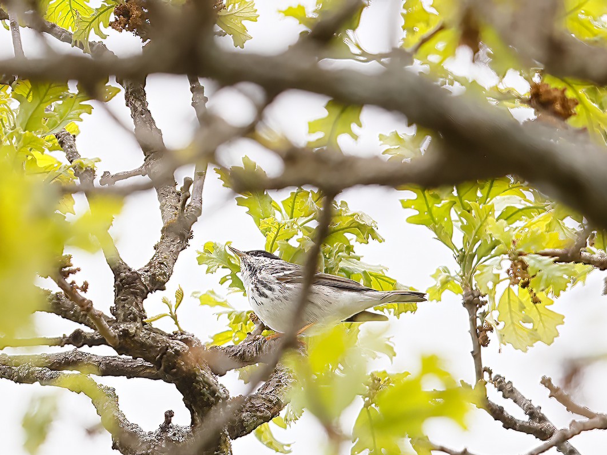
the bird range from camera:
714 mm
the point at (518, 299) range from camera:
535 mm
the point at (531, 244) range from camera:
480 mm
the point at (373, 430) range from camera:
317 mm
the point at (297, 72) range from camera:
265 mm
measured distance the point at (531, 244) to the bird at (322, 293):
254 mm
